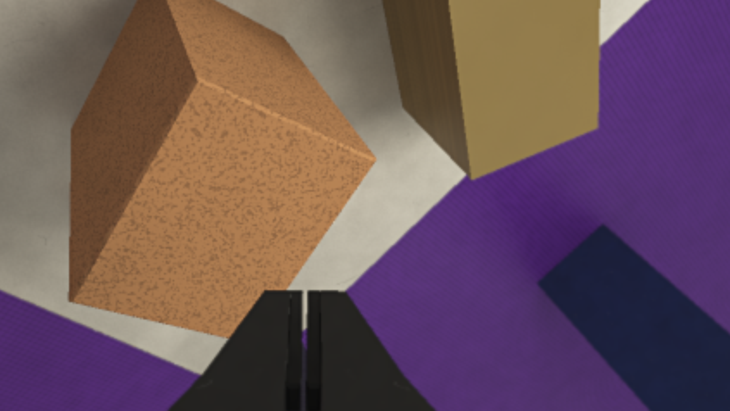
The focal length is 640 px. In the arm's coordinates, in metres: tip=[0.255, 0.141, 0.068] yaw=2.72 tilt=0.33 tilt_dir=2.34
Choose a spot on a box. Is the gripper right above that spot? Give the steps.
Box: pixel (202, 164)
Spot straight below the gripper: (253, 180)
Offset right in the picture ≈ -0.013 m
Offset up in the picture ≈ 0.006 m
Picture right, in the arm's axes = (cos(yaw), sin(yaw)) = (cos(2.72), sin(2.72)) = (-0.912, 0.409)
Picture up, in the arm's axes = (-sin(yaw), cos(yaw)) = (-0.409, -0.912)
Move = offset right × picture right + offset up × picture up = -0.013 × (-0.912, 0.409) + 0.006 × (-0.409, -0.912) = (0.009, -0.011) m
Target = tip + move = (0.255, 0.141) + (0.009, -0.011) = (0.264, 0.130) m
Length of the move = √(0.009² + (-0.011)²) = 0.014 m
Lined up (within 0.02 m)? 0.014 < 0.02, so yes
